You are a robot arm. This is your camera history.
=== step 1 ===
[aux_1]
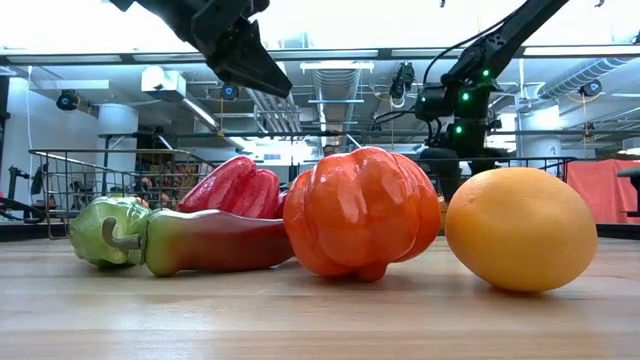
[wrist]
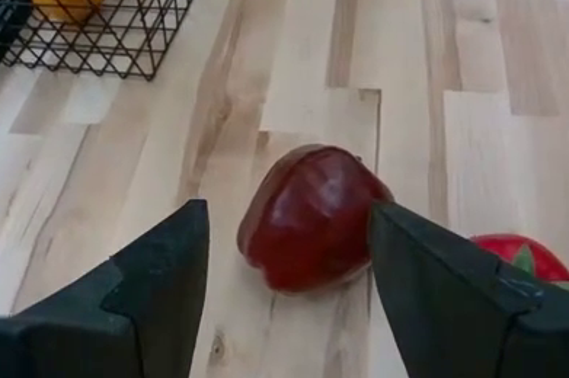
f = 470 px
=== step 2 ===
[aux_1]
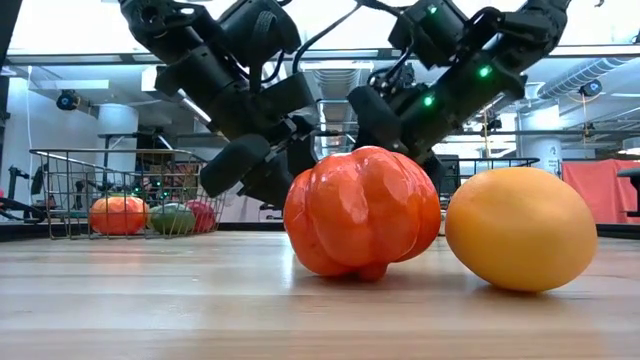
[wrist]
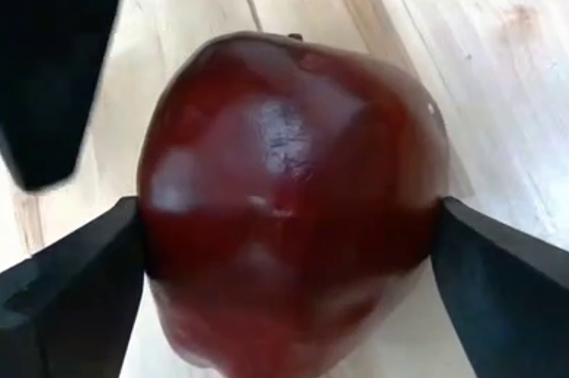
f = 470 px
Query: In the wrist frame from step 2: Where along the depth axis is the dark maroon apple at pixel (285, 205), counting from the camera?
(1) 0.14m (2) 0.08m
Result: 2
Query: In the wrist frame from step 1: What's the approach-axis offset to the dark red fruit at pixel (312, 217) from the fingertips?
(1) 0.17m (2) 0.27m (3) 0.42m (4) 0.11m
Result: 4
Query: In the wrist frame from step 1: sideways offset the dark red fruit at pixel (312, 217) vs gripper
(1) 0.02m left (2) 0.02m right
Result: 2
